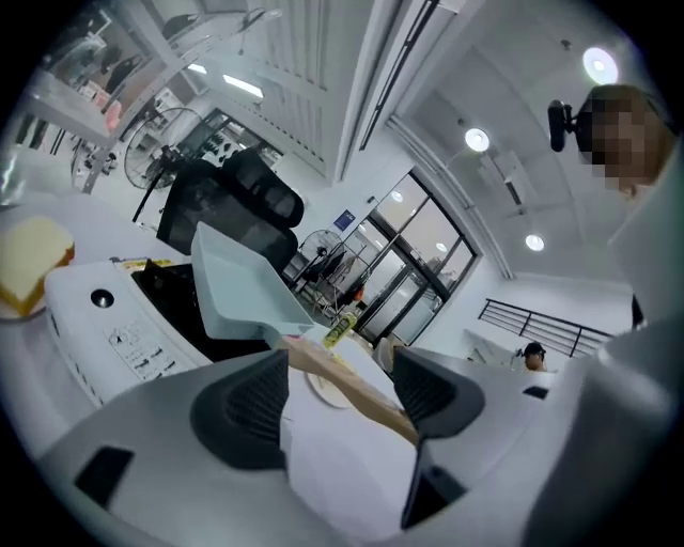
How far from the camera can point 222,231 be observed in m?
0.437

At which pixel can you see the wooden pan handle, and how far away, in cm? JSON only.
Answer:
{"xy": [354, 393], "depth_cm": 11.3}

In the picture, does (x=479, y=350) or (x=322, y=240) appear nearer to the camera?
(x=322, y=240)

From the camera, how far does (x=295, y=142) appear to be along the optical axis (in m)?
3.015

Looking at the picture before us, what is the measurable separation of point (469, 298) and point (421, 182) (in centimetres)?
376.1

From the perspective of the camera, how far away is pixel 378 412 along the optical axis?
10.2 centimetres

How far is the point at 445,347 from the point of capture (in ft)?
13.842

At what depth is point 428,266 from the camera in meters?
4.135

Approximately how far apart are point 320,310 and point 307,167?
3167mm

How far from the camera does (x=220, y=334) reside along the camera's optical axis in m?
0.117

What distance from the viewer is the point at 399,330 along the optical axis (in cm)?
423.8

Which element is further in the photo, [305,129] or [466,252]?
[466,252]

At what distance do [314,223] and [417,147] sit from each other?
10.520 feet

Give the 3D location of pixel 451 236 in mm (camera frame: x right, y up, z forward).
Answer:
(3266, 1074, 4299)

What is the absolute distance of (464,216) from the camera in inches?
152.72

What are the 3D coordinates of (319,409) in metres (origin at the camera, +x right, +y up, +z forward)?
(-0.046, -0.263, 0.251)

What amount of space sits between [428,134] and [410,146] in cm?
93.1

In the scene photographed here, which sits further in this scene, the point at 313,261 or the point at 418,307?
the point at 418,307
